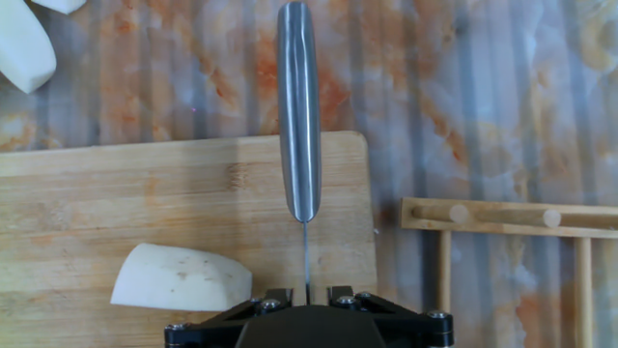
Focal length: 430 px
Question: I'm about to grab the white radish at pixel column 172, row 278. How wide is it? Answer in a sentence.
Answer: The white radish at pixel column 172, row 278 is roughly 40 mm across.

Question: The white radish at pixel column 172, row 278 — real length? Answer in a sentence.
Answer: Based on the photo, the length of the white radish at pixel column 172, row 278 is estimated at 81 mm.

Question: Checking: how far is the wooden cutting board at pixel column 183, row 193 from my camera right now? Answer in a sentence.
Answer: Judging by eye, the wooden cutting board at pixel column 183, row 193 is 306 mm from the camera.

